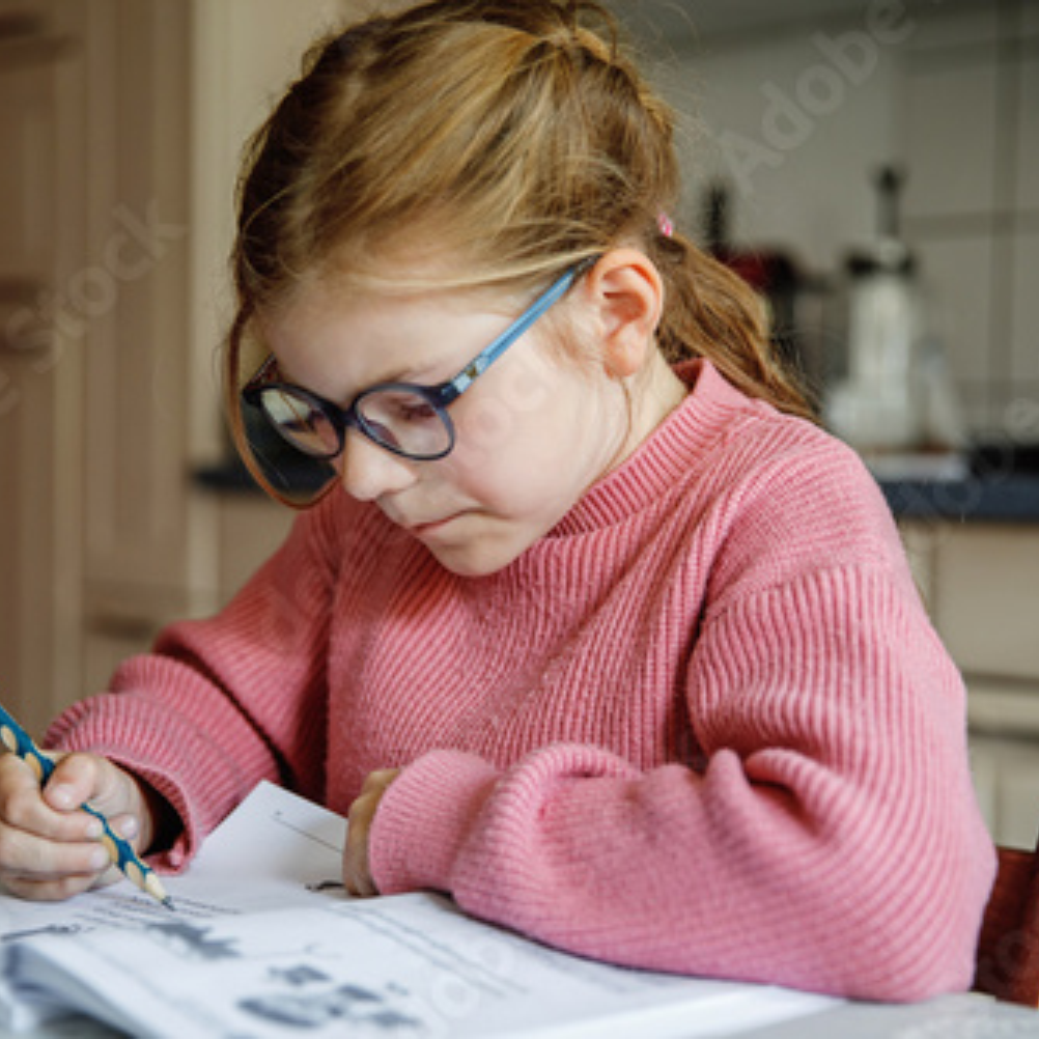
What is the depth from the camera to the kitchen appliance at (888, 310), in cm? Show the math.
Edge pixels: (880, 164), (949, 451)
Physical size across the line of sight ~ 40.3 cm
Size in the image = sqrt((949 - 880)**2 + (451 - 164)**2) = 295 px
Focal length ~ 1570 px
Depth = focal length * physical size / size in the image = 1570 * 40.3 / 295 = 214.5 cm
